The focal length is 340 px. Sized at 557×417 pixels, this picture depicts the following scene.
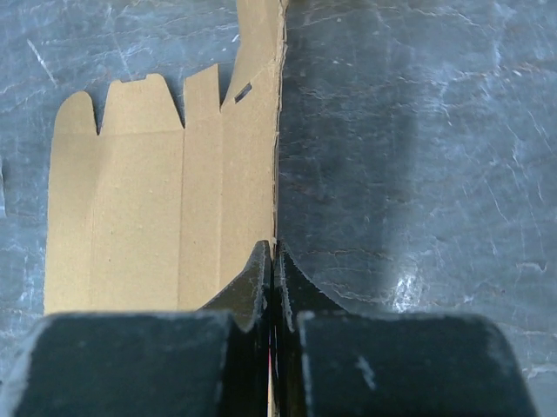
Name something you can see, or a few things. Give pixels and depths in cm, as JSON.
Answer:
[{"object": "sheet", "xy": [157, 201], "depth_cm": 28.5}]

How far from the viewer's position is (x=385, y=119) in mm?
241

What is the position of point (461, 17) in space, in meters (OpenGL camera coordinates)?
(0.127, 0.132, -0.231)

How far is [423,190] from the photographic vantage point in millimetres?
231

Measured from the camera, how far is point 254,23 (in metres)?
0.272

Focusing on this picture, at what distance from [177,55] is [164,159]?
0.303 ft

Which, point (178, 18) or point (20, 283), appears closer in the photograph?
point (178, 18)

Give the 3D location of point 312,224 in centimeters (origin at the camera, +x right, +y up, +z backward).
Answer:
(2.6, -1.1, -25.0)

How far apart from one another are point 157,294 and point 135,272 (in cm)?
2.7

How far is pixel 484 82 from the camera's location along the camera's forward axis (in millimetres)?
225

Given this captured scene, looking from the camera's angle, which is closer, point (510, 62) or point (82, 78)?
point (510, 62)

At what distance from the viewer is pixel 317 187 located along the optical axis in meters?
0.251

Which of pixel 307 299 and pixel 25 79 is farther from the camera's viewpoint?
pixel 25 79

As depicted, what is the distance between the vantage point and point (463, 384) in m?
0.030

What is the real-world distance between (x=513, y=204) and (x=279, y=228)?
0.156m

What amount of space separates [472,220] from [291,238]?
12.3 cm

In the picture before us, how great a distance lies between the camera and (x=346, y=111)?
0.817 ft

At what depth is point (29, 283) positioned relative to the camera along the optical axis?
32.2cm
